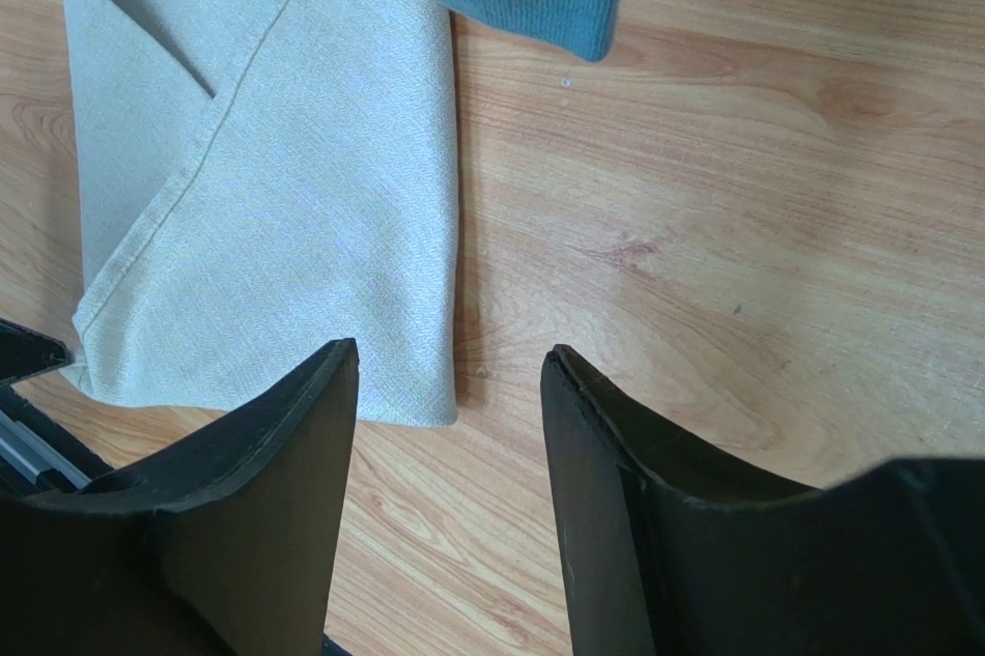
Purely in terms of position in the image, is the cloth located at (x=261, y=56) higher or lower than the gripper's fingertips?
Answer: higher
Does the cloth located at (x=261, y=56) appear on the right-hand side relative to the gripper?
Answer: no
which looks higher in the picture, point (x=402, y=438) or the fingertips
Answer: the fingertips
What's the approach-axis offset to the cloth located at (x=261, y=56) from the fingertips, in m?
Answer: ~0.17 m
